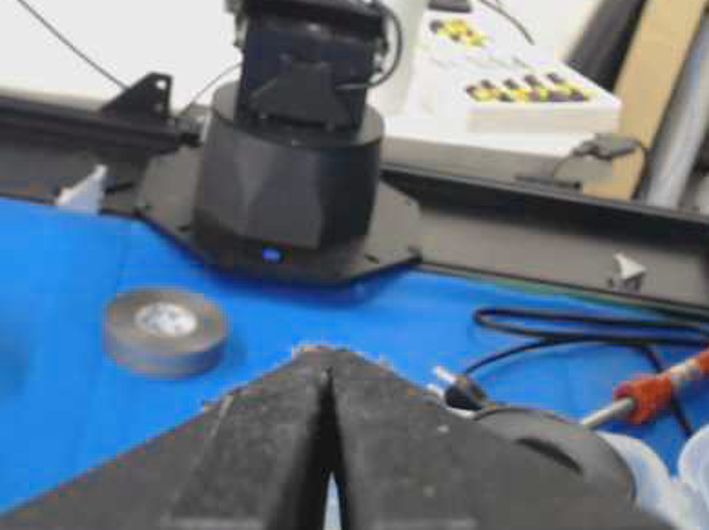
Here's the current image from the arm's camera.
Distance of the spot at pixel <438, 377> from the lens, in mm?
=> 683 mm
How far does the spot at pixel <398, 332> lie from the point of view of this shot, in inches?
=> 28.6 in
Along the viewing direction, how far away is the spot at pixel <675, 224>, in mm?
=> 896 mm
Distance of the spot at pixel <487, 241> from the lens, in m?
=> 0.869 m
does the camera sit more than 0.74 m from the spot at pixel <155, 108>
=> Yes
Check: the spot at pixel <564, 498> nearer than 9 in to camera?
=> Yes
